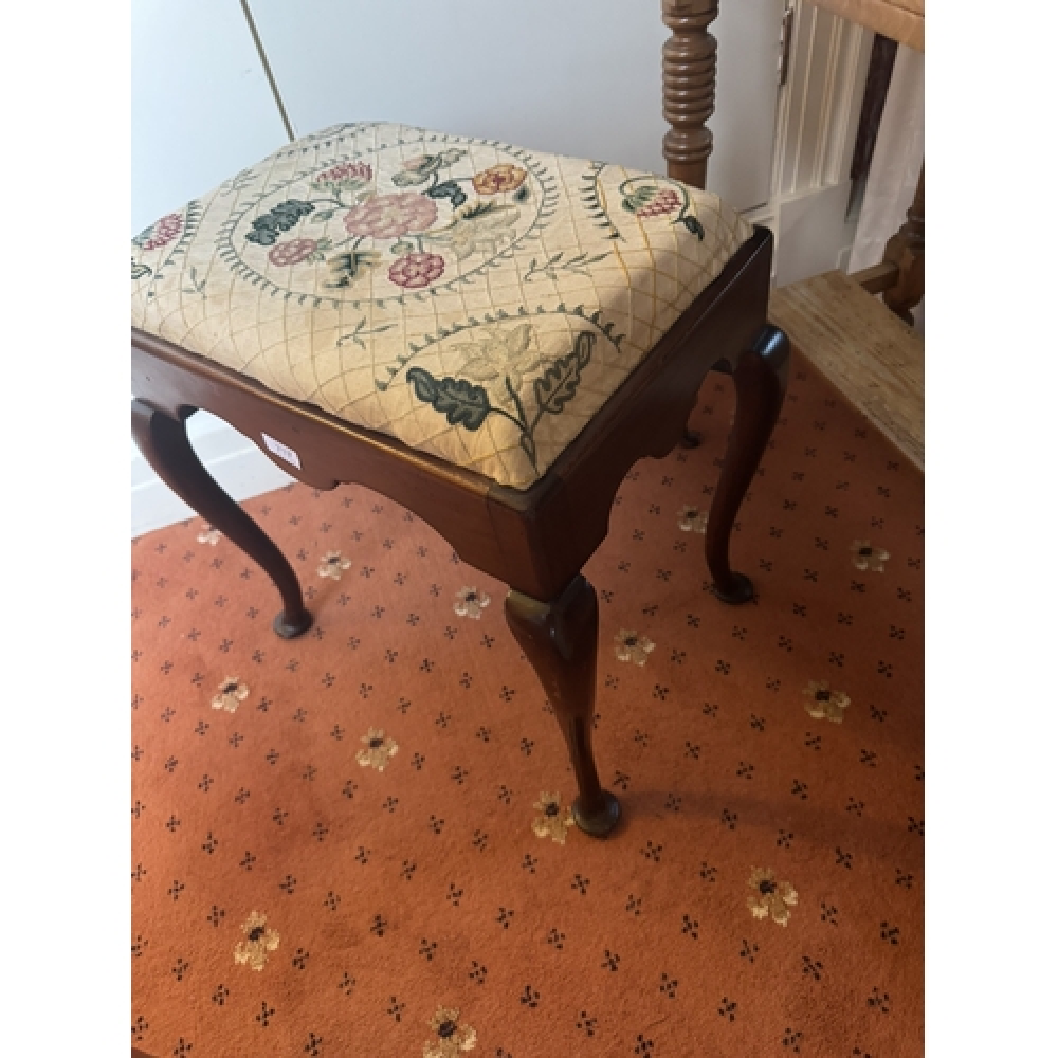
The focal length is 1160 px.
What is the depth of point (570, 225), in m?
0.979
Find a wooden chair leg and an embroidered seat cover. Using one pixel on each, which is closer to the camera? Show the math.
Wooden chair leg: pixel (745, 451), depth ~ 118.3 cm
Embroidered seat cover: pixel (432, 284), depth ~ 95.6 cm
Comparison: 95.6 < 118.3
Answer: embroidered seat cover
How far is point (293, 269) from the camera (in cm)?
99.5
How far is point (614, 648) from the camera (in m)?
1.380
